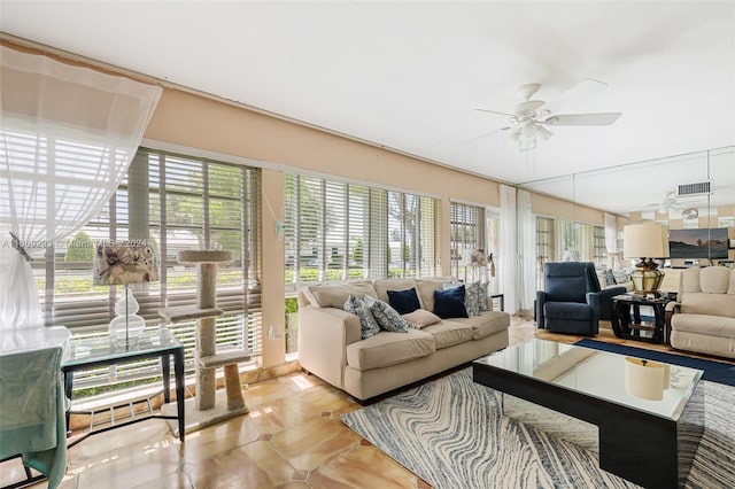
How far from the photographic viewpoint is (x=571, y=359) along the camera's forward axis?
8.80 ft

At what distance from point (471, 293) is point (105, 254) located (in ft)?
11.3

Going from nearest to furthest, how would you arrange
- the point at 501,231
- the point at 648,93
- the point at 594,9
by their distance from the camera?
the point at 594,9 < the point at 648,93 < the point at 501,231

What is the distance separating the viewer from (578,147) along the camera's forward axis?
441 centimetres

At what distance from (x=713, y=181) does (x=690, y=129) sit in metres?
1.29

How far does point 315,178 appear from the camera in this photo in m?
3.78

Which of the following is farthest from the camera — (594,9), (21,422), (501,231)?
(501,231)

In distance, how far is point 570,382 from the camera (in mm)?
2168

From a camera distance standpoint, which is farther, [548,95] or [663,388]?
[548,95]

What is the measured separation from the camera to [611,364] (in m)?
2.58

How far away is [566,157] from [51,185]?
571 cm

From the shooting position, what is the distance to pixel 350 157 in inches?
162

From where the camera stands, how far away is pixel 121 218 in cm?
262

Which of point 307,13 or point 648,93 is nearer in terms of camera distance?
point 307,13

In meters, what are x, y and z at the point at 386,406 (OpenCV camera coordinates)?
(0.15, 1.25, 2.61)

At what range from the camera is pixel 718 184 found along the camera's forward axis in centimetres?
441

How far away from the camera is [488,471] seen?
186 cm

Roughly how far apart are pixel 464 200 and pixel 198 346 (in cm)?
455

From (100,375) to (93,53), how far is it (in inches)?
92.6

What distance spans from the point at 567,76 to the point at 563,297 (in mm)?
3684

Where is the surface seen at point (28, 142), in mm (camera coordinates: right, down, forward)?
(-2209, -662, 2197)

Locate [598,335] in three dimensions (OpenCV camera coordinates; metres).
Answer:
(3.34, 1.32, 4.88)

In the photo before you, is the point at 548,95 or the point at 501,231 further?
the point at 501,231
